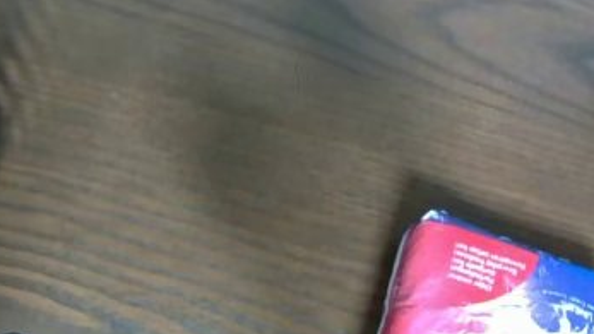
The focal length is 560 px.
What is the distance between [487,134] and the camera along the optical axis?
37.8cm

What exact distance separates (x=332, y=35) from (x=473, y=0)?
11.3cm

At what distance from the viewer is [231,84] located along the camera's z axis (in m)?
0.360

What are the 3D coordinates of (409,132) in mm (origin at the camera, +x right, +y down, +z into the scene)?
(75, -23, 370)

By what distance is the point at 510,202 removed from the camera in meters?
0.367

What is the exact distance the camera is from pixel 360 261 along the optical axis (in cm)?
34.0

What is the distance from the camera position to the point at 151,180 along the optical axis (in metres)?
0.335

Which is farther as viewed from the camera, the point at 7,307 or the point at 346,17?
the point at 346,17

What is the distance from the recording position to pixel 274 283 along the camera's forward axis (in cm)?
32.8

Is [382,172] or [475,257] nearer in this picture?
[475,257]

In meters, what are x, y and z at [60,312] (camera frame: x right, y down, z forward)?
(-0.131, 0.081, 0.306)

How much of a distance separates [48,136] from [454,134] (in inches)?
10.17

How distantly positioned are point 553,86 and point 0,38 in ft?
1.225

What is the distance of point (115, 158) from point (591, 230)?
0.313m

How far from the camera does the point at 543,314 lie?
0.282 m

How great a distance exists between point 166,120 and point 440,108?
0.182 meters

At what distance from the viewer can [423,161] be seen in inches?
14.38

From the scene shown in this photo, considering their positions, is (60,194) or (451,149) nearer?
(60,194)

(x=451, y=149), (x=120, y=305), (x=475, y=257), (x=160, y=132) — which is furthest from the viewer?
(x=451, y=149)

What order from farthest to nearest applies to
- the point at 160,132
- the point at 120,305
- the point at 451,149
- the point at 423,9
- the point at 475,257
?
the point at 423,9
the point at 451,149
the point at 160,132
the point at 120,305
the point at 475,257

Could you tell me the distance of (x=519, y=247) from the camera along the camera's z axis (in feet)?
0.971

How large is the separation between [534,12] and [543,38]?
2.1cm

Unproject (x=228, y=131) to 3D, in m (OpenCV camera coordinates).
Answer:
(-0.043, -0.023, 0.351)
